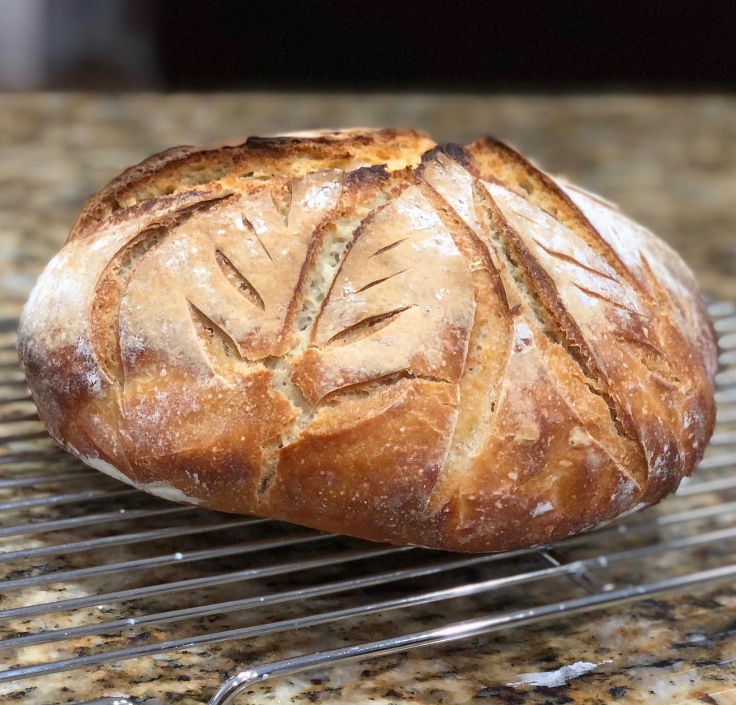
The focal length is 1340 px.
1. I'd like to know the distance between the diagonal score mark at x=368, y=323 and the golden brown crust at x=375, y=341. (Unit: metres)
0.007 m
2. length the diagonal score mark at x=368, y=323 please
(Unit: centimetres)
3.1 cm
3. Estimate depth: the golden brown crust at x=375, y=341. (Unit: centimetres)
45.5 cm
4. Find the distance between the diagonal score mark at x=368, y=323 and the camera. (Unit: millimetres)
458 mm
